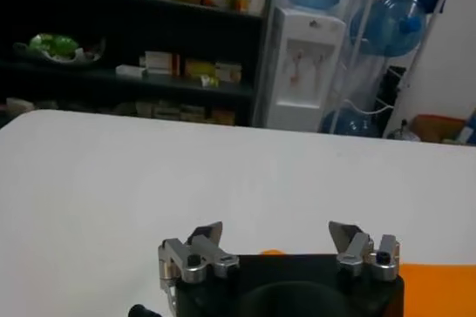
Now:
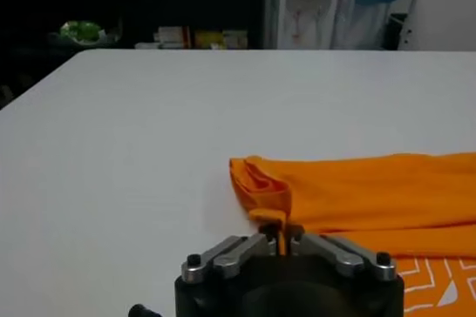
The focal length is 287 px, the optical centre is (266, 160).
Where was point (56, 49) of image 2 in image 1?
[24, 62]
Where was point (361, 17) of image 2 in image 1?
[360, 65]
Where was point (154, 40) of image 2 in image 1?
[139, 64]
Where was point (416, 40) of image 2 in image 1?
[412, 94]
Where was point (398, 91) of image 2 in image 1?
[458, 231]
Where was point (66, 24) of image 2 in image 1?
[38, 37]
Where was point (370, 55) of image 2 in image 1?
[402, 149]
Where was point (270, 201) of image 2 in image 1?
out of view
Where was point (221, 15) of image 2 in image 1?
[216, 46]
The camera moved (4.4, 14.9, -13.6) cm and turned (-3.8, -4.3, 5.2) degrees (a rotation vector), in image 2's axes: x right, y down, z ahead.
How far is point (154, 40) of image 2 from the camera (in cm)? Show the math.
Match in image 1: (139, 64)
Lens distortion: small
Without the rotation = (139, 64) rotated by (3.8, 4.3, -5.2) degrees = (153, 57)
Disparity in y = 57 − 40 = 17 px
Pixels from centre = 57 − 160 = -103 px
Depth = (focal length × move down − pixels from centre × move ahead) ÷ disparity = (287 × 14.9 − (-103) × (-13.6)) ÷ 17 = (4276.3 − 1400.8) ÷ 17 = 2875.5 ÷ 17 = 169.1 cm
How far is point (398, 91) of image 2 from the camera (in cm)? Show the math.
Match in image 1: (458, 231)
Lens distortion: small
Without the rotation = (458, 231) rotated by (3.8, 4.3, -5.2) degrees = (493, 195)
Disparity in y = 195 − 91 = 104 px
Pixels from centre = 195 − 160 = 35 px
Depth = (focal length × move down − pixels from centre × move ahead) ÷ disparity = (287 × 14.9 − 35 × (-13.6)) ÷ 104 = (4276.3 − (-476)) ÷ 104 = 4752.3 ÷ 104 = 45.7 cm
